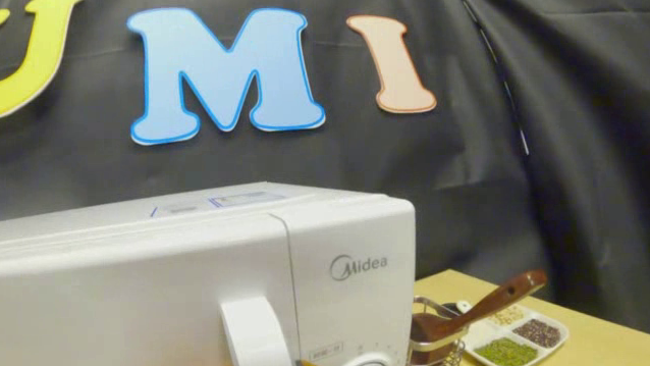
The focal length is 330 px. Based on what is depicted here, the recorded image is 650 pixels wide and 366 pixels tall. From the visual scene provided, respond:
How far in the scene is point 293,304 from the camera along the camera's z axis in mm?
139

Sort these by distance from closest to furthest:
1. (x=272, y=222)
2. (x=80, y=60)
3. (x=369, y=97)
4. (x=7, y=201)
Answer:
(x=272, y=222) < (x=7, y=201) < (x=80, y=60) < (x=369, y=97)

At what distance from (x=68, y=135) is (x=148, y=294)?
18.24 inches

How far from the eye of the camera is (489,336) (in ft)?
1.24

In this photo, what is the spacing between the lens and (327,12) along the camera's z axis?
2.207 feet

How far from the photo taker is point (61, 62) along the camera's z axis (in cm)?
39.5

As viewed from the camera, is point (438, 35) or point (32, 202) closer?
point (32, 202)

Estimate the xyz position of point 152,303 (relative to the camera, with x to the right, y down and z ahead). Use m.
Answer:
(-0.069, 0.055, 0.109)

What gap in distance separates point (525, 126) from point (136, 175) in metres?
1.00

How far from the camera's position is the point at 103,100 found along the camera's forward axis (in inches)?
16.98

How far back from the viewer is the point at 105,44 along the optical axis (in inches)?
17.24

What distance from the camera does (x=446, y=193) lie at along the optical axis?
71.2 centimetres

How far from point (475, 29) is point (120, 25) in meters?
1.02

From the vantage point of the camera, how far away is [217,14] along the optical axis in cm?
54.9

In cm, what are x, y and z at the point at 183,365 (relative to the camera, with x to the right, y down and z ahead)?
(-6.0, 9.3, 11.4)

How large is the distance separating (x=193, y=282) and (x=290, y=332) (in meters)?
0.06
